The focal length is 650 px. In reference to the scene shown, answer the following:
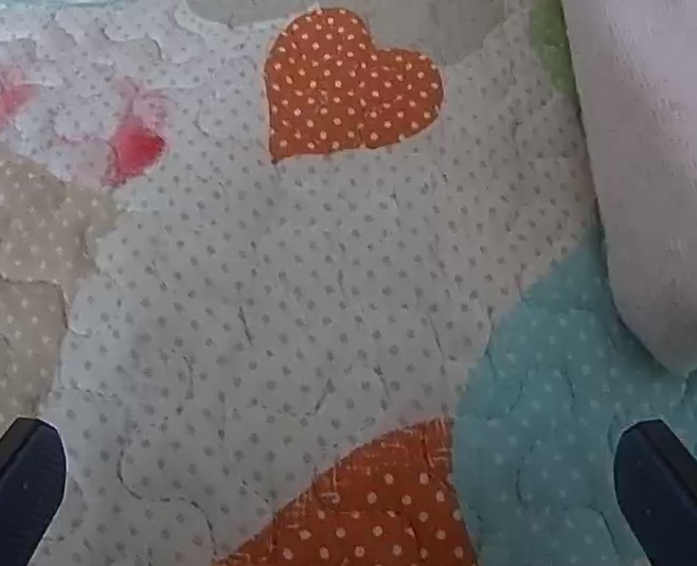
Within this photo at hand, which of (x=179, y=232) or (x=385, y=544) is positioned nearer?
(x=385, y=544)

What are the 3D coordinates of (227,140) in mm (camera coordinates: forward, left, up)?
(172, 33, 38)

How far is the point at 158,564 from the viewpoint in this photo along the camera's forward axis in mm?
123

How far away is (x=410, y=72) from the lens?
18.7 centimetres

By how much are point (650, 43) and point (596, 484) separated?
103 millimetres

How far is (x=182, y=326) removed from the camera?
5.72 inches

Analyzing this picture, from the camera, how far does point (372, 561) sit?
12.5cm

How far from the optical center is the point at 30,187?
16.1cm

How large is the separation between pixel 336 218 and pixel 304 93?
0.145 ft

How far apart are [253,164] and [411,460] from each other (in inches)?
3.37

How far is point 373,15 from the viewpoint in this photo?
0.201 metres

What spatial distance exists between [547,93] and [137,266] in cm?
12.6

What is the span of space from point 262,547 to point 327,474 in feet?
0.069

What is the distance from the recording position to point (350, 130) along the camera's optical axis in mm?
174

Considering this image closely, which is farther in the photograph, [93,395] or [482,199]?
[482,199]

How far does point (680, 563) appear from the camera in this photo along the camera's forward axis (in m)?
0.084

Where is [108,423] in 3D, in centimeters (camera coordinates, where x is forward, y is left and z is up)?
(13.4, 5.2, -3.1)

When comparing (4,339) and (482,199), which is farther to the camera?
(482,199)

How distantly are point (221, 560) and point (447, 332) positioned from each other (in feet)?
0.233

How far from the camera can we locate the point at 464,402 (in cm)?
14.1

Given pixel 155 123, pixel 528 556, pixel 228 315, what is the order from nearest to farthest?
pixel 528 556, pixel 228 315, pixel 155 123

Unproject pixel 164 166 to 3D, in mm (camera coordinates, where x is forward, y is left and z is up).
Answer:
(167, 49, 30)

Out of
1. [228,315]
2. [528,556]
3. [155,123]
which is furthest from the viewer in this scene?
[155,123]
